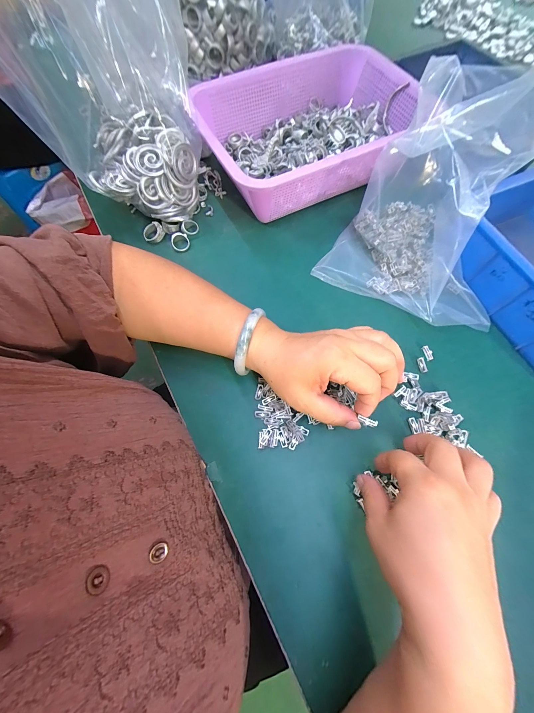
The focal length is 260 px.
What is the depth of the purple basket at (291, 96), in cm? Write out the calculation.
Opposite edges: (216, 158), (416, 80)
Physical span ≈ 31.3 cm
Span in pixels = sqrt((416 - 216)^2 + (158 - 80)^2) = 215 px
Distance = focal length * physical span / span in pixels = 260 * 31.3 / 215 = 37.9 cm
